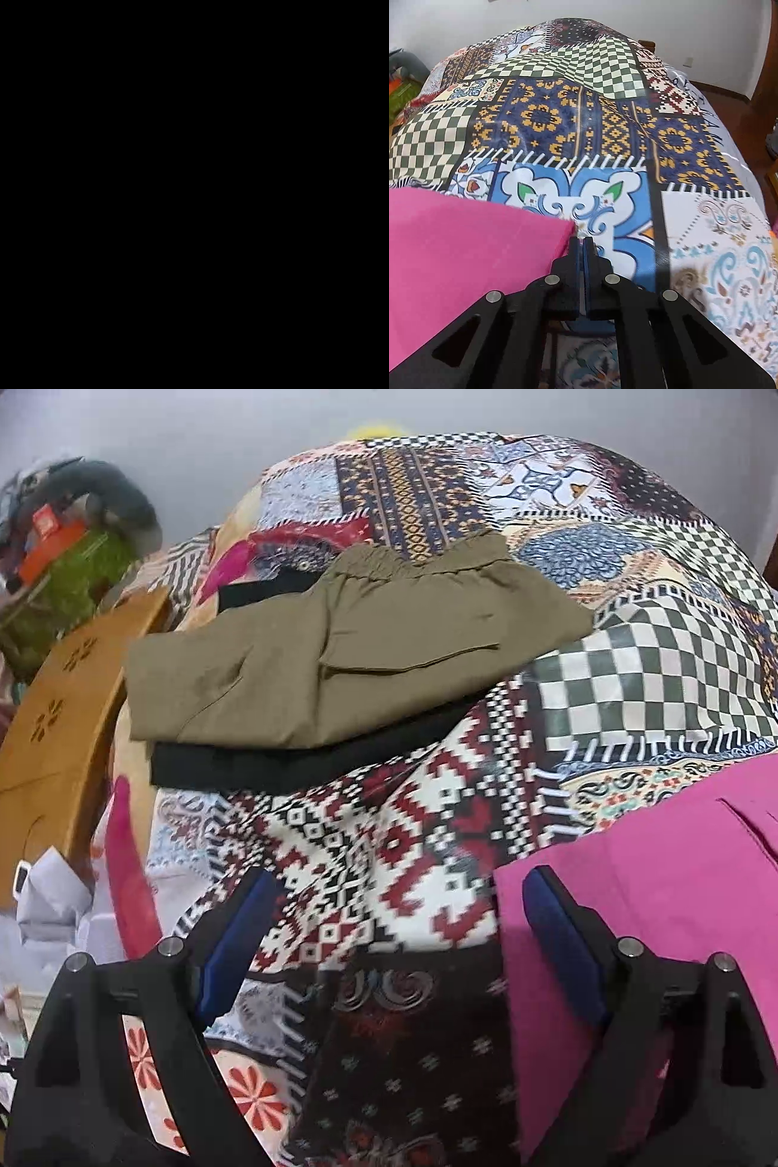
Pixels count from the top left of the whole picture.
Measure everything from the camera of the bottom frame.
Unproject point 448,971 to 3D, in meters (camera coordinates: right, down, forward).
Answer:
(0.019, 0.064, 0.108)

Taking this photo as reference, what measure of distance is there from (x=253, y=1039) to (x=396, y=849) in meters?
0.121

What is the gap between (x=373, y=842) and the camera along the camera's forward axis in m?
0.158

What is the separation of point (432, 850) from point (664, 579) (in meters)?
0.230

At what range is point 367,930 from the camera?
130mm

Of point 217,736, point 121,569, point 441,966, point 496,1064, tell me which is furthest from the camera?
point 121,569

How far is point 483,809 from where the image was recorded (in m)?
0.146

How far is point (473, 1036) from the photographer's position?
0.091 meters

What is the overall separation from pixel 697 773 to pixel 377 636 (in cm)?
20.9

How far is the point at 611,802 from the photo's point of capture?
0.429 ft

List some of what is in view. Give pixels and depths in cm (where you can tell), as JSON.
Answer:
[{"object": "patchwork bedspread", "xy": [408, 844], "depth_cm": 14.3}, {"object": "black garment", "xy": [289, 766], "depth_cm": 22.8}, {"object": "wooden board", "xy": [56, 742]}]

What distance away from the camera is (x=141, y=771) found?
0.723 feet

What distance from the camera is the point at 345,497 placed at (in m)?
0.380

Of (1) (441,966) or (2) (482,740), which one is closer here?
(1) (441,966)

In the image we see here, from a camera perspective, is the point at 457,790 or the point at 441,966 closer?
the point at 441,966

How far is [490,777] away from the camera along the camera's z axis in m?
0.153

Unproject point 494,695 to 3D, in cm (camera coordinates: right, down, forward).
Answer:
(5.2, -4.1, 17.2)

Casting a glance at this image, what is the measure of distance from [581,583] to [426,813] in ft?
0.740
